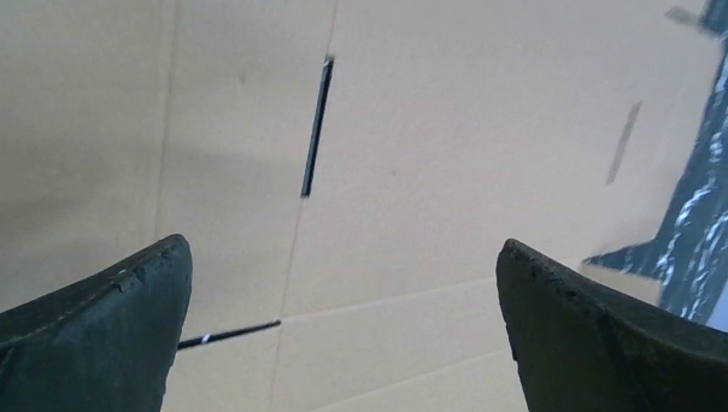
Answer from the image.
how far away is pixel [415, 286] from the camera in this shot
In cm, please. The depth of pixel [415, 286] is 29.2 centimetres.
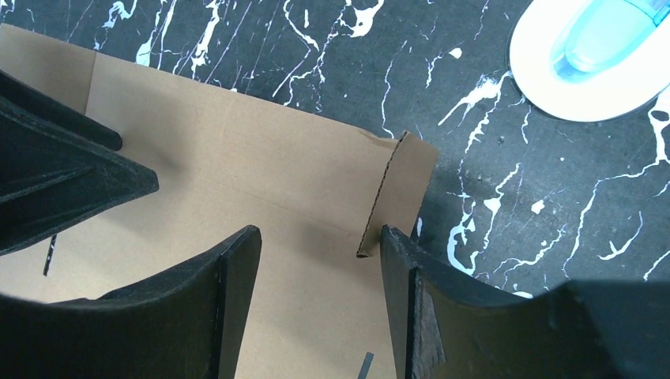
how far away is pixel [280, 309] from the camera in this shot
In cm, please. The depth of pixel [280, 309] is 21.0 centimetres.
